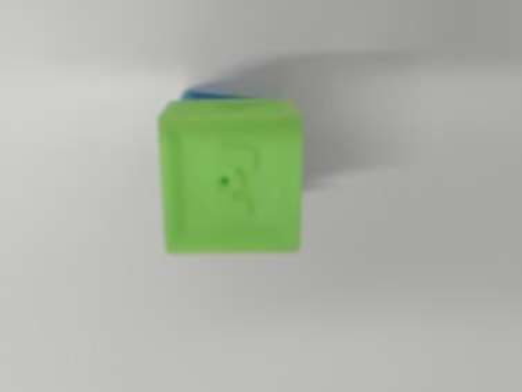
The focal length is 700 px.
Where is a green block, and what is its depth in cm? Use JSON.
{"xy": [229, 151], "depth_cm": 26.7}
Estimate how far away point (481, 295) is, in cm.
39.2
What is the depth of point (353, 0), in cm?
34.8
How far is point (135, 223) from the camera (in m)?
0.382
